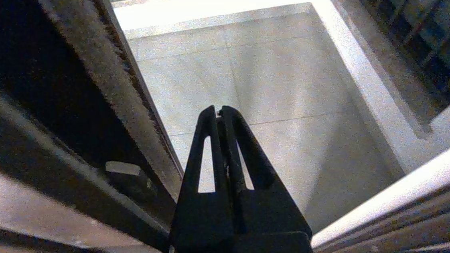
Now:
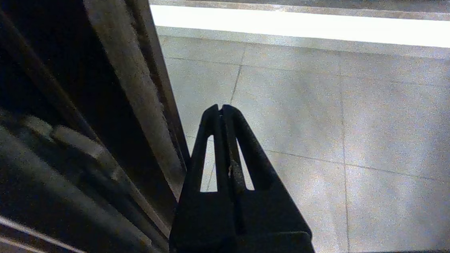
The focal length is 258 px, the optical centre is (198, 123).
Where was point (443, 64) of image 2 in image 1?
[301, 17]
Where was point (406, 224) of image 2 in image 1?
[297, 159]
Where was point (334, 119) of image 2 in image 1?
[226, 88]
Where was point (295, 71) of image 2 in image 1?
[185, 54]
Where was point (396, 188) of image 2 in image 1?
[285, 132]
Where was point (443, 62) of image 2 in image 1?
[301, 16]
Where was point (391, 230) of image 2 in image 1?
[286, 168]
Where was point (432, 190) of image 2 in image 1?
[311, 124]
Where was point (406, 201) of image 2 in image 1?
[294, 140]
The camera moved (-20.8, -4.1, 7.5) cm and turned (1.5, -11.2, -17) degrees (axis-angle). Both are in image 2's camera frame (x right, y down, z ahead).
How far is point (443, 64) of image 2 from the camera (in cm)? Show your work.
In image 1: (301, 17)
Lens distortion: too large to triangulate
Estimated depth ~ 128.4 cm
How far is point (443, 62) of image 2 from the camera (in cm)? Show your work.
In image 1: (301, 16)
Lens distortion: too large to triangulate
Estimated depth ~ 129.0 cm
